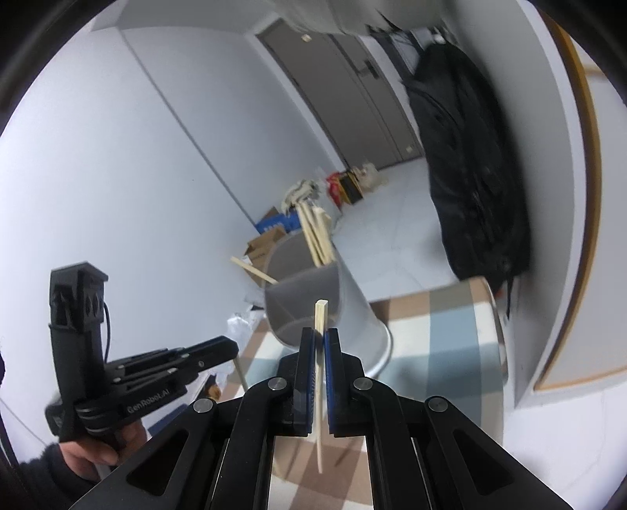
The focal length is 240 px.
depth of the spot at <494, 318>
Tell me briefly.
The spot at <494, 318> sits about 0.24 metres away.
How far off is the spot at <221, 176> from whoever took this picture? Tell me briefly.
Approximately 1.30 metres.
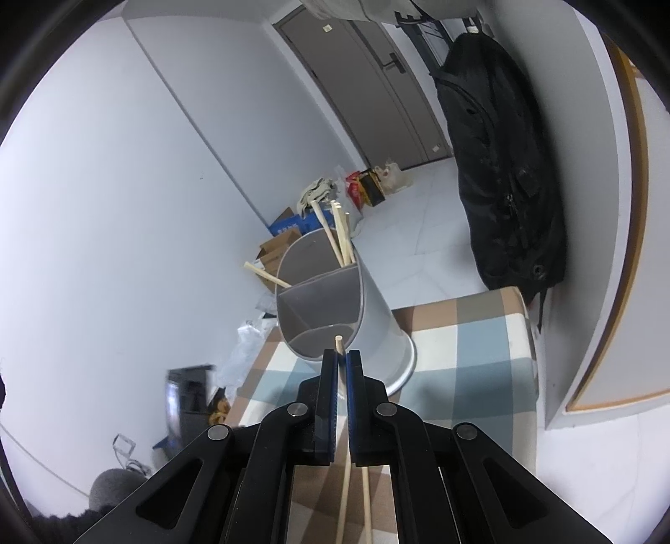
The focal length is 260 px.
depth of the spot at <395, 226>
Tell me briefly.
The spot at <395, 226> sits about 1.50 metres away.
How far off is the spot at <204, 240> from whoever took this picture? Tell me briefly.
Approximately 1.10 metres.
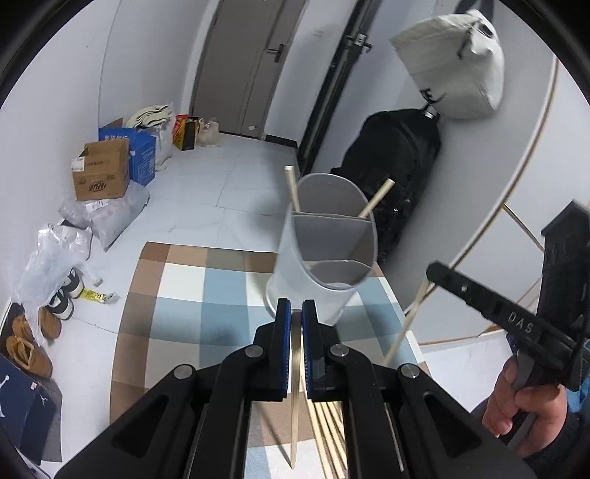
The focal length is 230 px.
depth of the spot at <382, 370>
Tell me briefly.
The spot at <382, 370> sits about 0.07 metres away.
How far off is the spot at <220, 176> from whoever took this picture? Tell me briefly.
Approximately 1.40 metres.
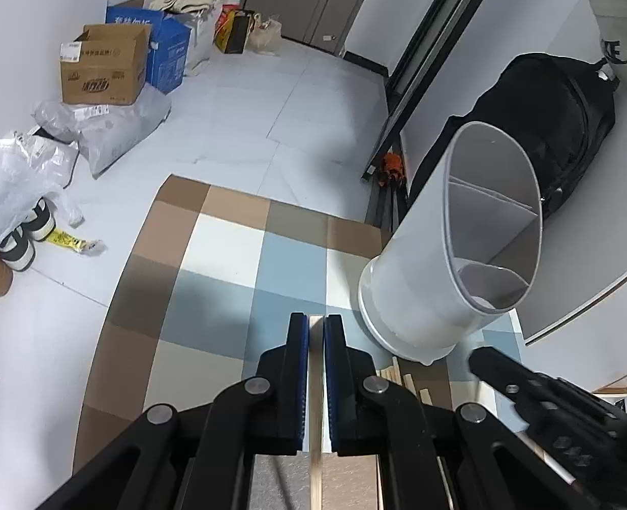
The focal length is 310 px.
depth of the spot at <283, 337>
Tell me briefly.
The spot at <283, 337> sits about 0.24 metres away.
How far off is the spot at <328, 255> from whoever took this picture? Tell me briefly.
Approximately 0.30 metres.
